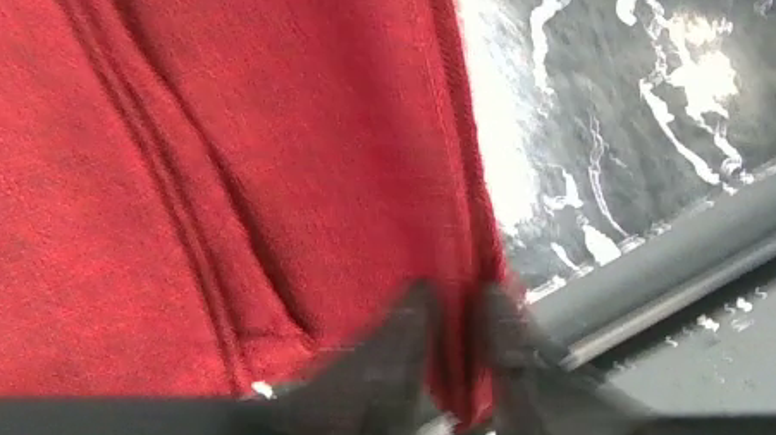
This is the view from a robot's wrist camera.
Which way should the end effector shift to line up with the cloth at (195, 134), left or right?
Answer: left
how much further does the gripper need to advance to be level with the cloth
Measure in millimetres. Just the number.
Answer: 38
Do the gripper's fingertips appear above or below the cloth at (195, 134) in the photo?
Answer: below
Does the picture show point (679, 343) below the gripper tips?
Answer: yes
